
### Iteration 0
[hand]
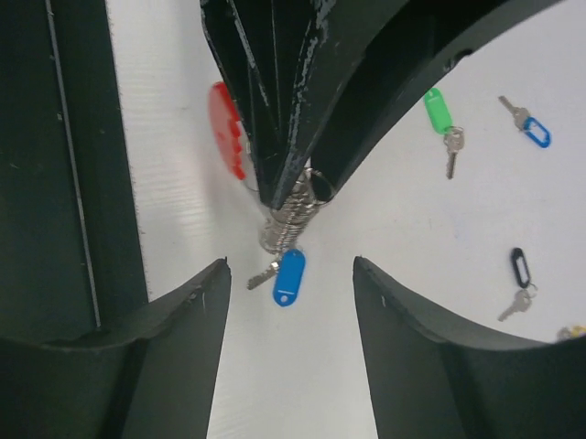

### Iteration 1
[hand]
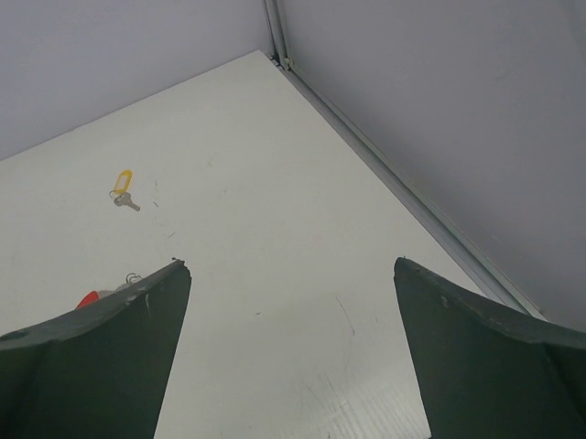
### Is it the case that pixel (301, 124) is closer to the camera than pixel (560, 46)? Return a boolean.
false

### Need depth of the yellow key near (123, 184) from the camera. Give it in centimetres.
56.0 centimeters

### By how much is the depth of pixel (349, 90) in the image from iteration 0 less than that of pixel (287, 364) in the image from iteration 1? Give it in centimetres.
23.2 centimeters

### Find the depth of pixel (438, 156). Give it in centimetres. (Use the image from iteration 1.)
43.1 centimeters

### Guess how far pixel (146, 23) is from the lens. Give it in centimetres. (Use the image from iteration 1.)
60.2 centimeters

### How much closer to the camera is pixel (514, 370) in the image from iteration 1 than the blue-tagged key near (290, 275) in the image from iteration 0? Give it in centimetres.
22.6 centimeters

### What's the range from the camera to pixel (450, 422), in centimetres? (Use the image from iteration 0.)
6.3 centimeters

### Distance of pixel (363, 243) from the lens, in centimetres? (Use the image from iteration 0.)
32.9 centimeters

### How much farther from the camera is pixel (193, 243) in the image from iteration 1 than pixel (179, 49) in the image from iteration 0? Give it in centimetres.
19.9 centimeters

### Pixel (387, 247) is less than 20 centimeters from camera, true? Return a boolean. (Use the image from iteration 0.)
false

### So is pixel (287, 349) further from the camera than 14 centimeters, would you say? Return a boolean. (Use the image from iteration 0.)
true

